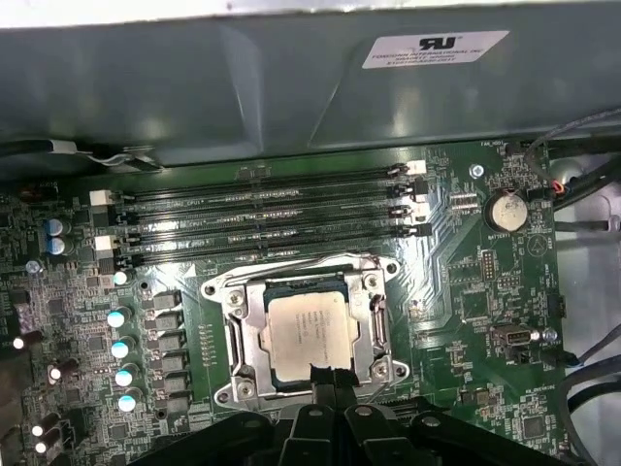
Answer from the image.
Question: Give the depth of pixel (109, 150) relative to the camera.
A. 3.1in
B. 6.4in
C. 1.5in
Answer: B.

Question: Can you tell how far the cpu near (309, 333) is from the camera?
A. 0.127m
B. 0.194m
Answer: B.

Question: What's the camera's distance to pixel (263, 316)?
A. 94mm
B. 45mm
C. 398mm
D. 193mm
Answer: D.

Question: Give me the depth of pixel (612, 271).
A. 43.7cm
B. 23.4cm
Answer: B.

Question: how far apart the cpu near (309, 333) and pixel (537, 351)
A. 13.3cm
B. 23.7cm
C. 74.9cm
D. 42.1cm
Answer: A.

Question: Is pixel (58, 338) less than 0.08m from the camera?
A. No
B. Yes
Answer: A.

